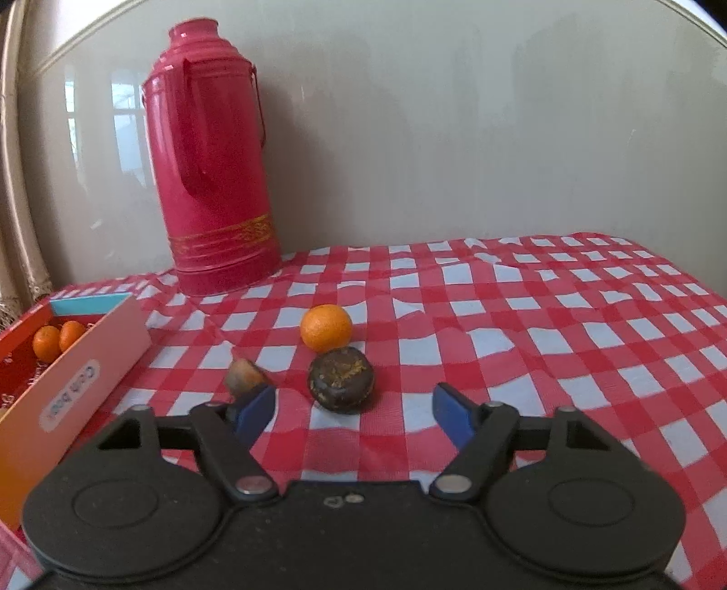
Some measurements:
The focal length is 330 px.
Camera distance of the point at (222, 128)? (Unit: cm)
31.8 centimeters or so.

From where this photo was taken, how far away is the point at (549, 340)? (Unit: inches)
About 9.3 inches.

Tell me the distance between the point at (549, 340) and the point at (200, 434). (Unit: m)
Around 0.252 meters, point to point.

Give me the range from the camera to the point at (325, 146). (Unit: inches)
The point at (325, 146) sits about 17.6 inches away.

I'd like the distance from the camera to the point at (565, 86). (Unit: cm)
About 36.6 centimeters.

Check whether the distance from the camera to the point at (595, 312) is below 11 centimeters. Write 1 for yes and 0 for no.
0

